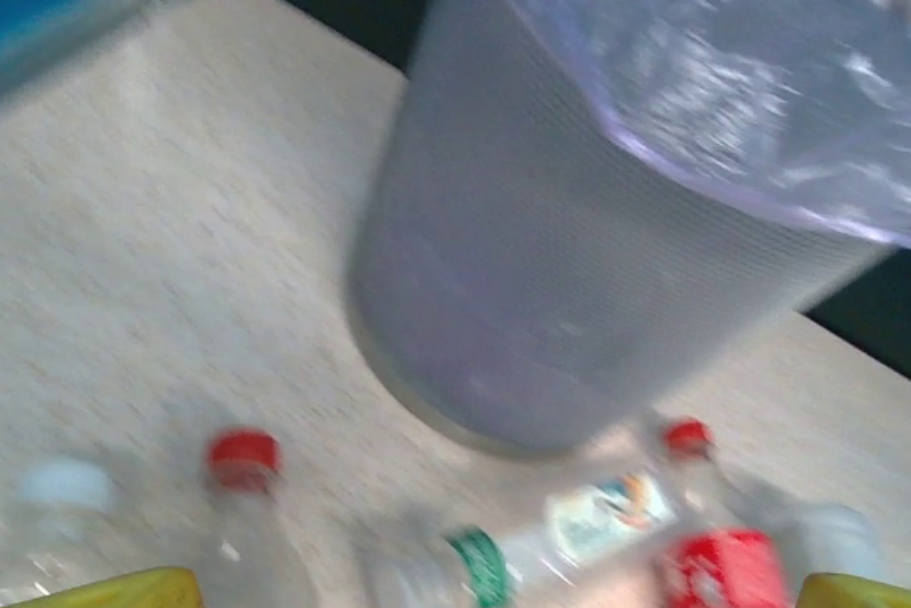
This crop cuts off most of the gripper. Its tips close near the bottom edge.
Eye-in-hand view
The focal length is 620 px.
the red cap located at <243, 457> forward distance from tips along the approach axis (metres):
0.138
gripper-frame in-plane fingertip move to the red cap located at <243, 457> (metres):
0.103 to the left, 0.069 down
